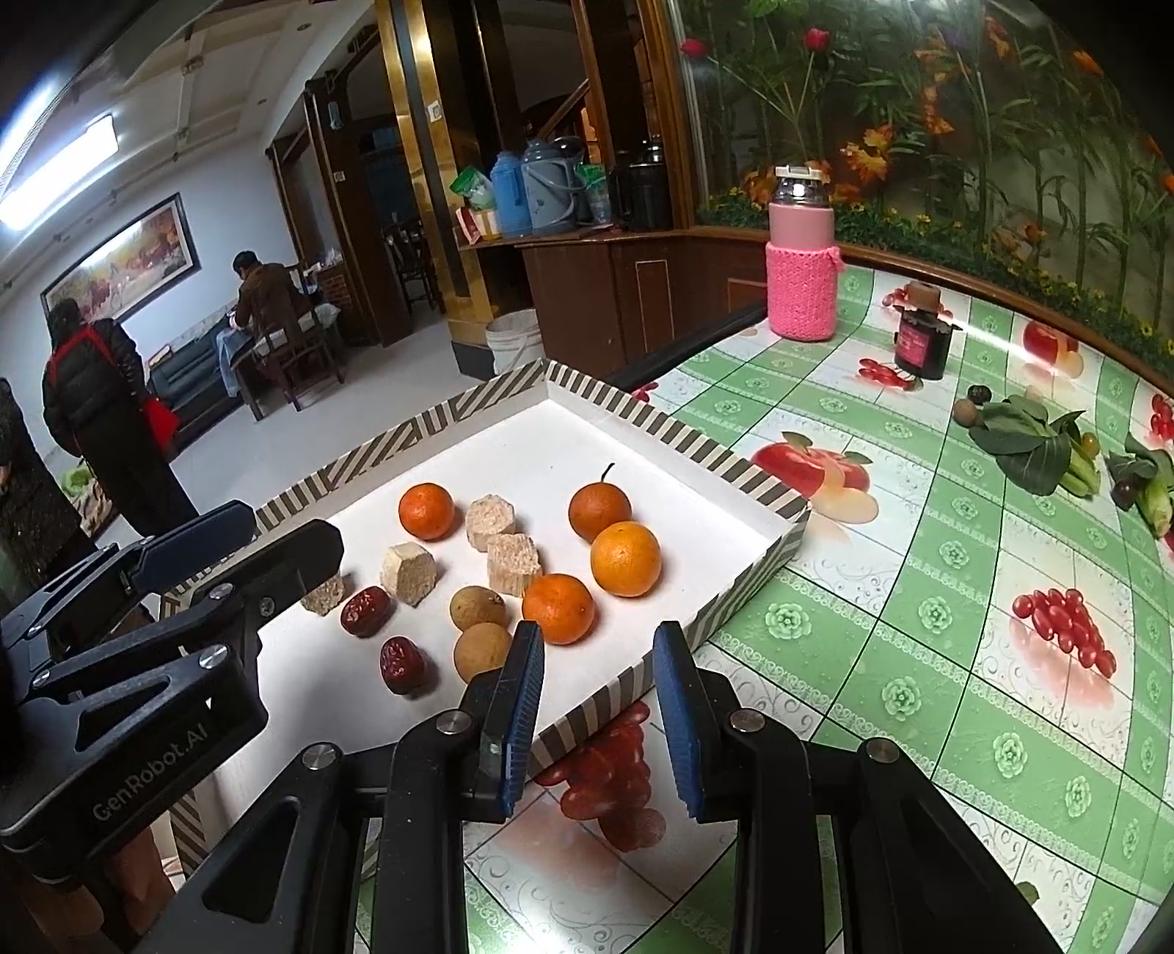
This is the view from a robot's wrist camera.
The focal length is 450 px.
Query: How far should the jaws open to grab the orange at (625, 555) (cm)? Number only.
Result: 3.2
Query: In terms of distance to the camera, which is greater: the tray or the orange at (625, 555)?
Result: tray
